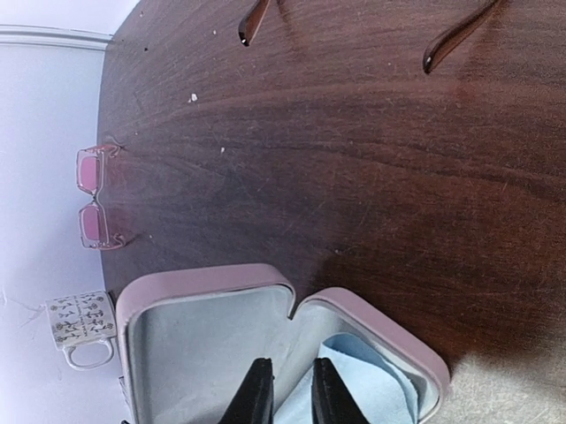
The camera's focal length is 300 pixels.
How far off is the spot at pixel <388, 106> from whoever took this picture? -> 0.102 m
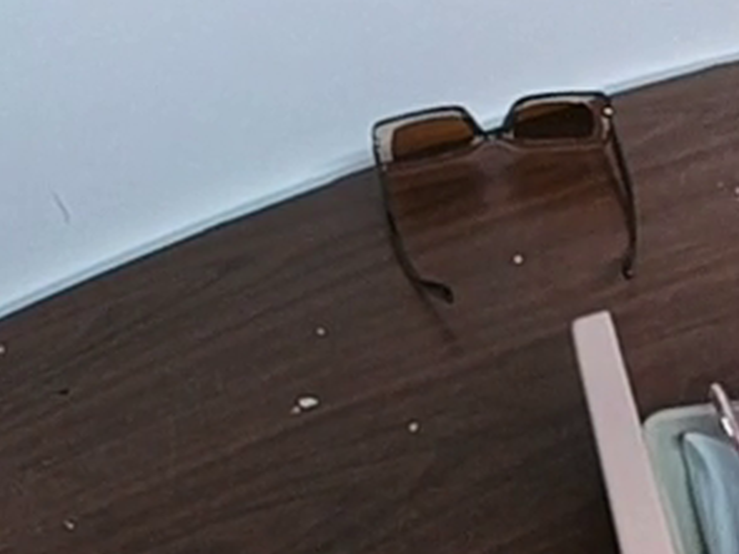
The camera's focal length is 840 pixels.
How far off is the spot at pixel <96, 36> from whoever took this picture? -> 0.471 m
